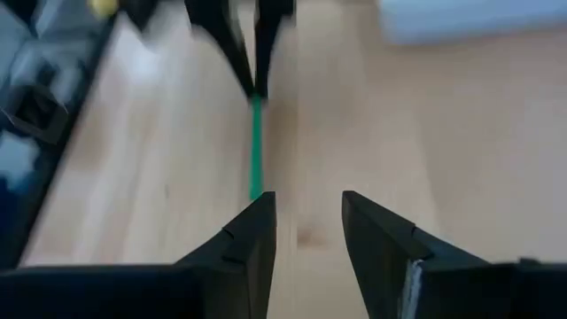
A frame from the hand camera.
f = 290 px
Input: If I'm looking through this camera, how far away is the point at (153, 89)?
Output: 28.7 cm
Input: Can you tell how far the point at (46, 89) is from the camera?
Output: 27.9 cm
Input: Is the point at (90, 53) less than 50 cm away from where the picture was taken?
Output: yes
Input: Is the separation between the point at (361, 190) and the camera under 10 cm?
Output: no
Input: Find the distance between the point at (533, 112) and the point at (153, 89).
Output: 32.2 cm
